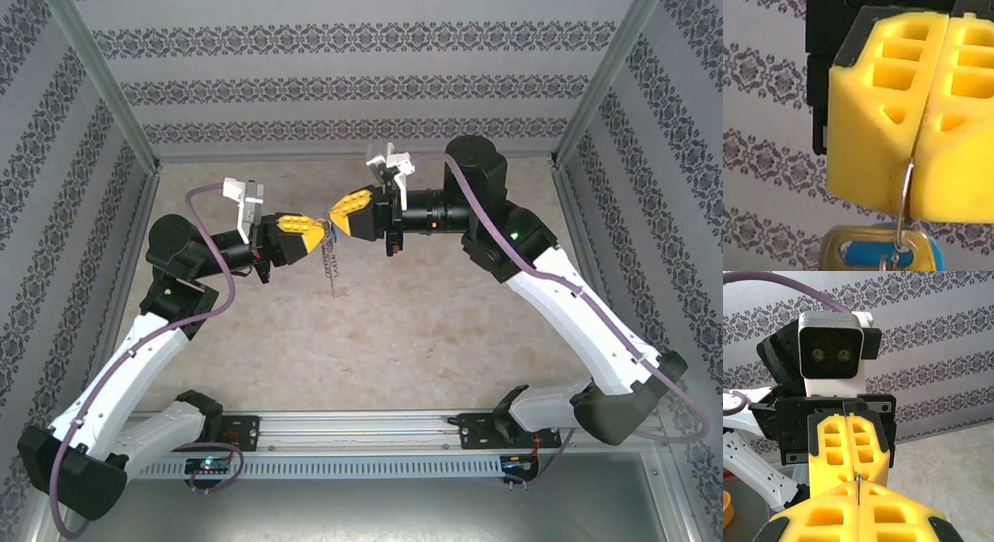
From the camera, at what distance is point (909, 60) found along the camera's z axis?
0.427ft

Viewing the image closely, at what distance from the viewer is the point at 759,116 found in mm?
798

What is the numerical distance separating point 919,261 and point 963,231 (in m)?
0.70

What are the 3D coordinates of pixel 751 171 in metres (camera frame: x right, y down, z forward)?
(-0.176, 0.061, 0.822)

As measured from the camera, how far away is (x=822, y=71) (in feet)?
0.58

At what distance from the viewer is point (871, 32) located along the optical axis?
0.14 metres

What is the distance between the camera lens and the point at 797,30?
0.76 meters

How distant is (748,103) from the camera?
0.80m

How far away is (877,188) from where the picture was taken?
10.7 cm

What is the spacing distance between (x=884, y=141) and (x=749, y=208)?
767 millimetres

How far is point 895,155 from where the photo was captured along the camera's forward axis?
0.10 meters

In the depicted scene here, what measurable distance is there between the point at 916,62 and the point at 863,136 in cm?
2.6

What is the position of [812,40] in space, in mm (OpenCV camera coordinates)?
(-16, -32, 172)

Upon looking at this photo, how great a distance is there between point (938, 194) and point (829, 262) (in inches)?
1.14

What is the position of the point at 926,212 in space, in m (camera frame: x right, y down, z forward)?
(0.014, 0.016, 0.100)

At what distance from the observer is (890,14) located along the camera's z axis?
145 millimetres
